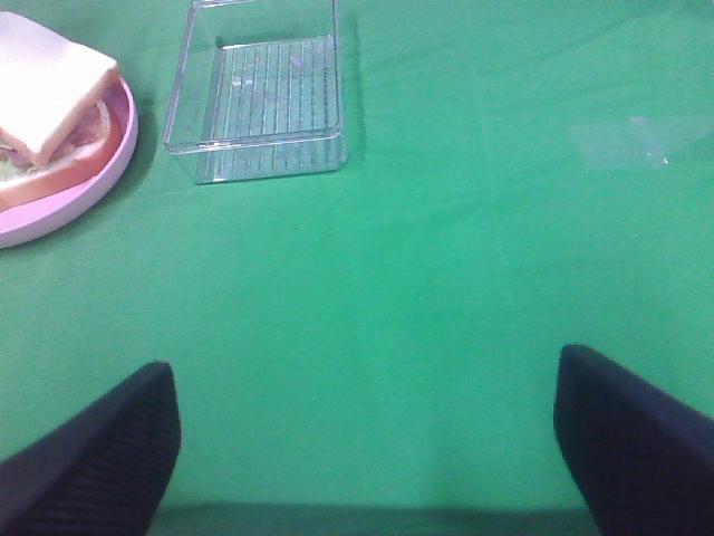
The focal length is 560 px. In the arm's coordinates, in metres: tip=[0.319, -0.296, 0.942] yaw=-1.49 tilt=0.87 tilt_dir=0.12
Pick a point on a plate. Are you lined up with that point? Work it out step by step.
Plate: pixel (67, 195)
Spot straight below the gripper: (364, 492)
Offset right in the picture ≈ -0.233 m
Offset up in the picture ≈ 0.222 m
Picture right, in the arm's axes = (cos(yaw), sin(yaw)) = (cos(-1.49), sin(-1.49)) = (0.081, -0.997)
Picture up, in the arm's axes = (-sin(yaw), cos(yaw)) = (0.997, 0.081)
Move = offset right × picture right + offset up × picture up = -0.233 × (0.081, -0.997) + 0.222 × (0.997, 0.081) = (0.202, 0.250) m
Target = tip + move = (0.319, -0.296) + (0.202, 0.250) = (0.521, -0.046) m
Length of the move = √(0.202² + 0.250²) = 0.321 m
Lined up (within 0.02 m)? 0.321 ≥ 0.02, so no
